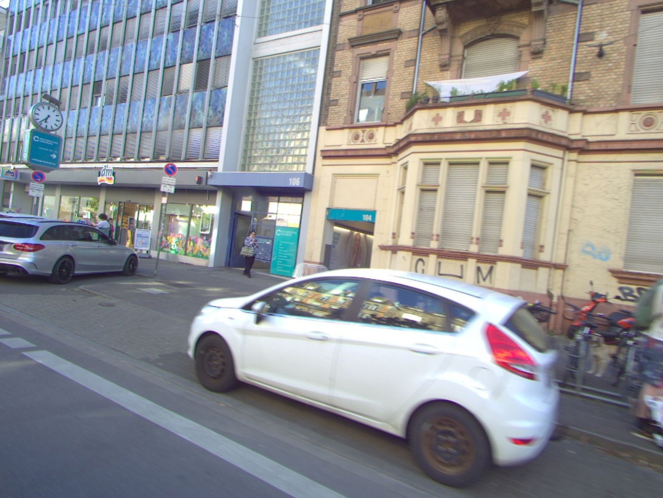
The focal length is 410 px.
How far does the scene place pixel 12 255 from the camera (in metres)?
9.16

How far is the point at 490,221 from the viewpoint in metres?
10.3

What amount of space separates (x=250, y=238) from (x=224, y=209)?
2.67 m

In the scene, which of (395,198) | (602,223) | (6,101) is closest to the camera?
(602,223)

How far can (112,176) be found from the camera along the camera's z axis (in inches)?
818

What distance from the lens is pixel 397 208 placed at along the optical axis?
12.3 m

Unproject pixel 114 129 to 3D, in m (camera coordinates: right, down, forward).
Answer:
(-11.35, -6.02, 22.18)

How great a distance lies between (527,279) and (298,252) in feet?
27.6

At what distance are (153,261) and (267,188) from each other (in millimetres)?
6634

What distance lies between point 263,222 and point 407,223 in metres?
9.85

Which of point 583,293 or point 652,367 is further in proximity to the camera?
point 583,293

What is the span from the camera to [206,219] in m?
18.8

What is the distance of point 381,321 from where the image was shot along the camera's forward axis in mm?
3705

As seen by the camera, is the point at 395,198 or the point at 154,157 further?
the point at 154,157

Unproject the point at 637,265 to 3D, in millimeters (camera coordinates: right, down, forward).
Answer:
(7317, 383, 9474)

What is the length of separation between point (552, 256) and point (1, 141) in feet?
117

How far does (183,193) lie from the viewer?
19722mm

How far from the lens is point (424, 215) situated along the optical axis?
1134 cm

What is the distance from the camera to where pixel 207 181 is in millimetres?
17038

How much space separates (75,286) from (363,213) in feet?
27.2

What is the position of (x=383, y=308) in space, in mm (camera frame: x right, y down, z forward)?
(474, 528, 3702)

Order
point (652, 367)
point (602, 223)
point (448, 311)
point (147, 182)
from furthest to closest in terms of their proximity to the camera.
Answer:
point (147, 182), point (602, 223), point (652, 367), point (448, 311)

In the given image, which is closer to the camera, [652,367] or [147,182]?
[652,367]
